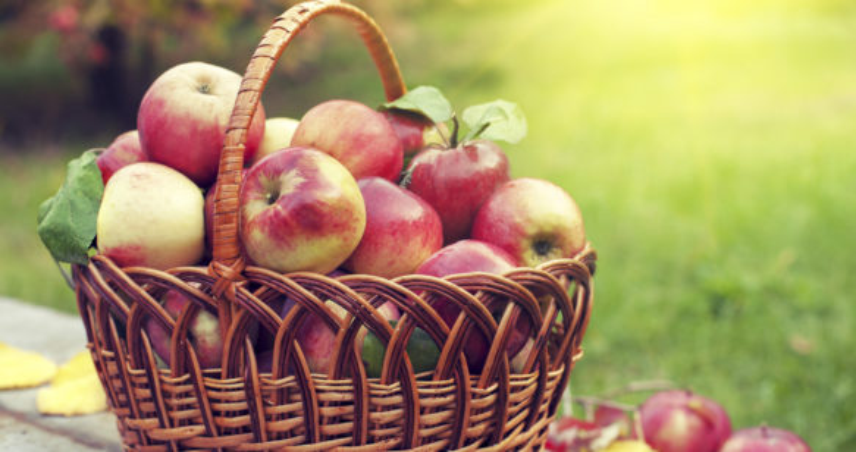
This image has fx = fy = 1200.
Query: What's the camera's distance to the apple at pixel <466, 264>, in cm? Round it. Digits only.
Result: 74
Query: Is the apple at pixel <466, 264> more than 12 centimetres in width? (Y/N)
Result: N
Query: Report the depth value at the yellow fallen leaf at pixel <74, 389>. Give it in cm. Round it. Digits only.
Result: 94
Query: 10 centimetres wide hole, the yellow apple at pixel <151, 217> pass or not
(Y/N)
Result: Y
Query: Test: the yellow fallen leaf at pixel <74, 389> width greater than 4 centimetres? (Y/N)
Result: Y
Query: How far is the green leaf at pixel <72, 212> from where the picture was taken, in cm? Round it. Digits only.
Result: 76
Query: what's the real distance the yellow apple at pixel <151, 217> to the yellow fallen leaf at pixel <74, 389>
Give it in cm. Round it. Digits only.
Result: 27
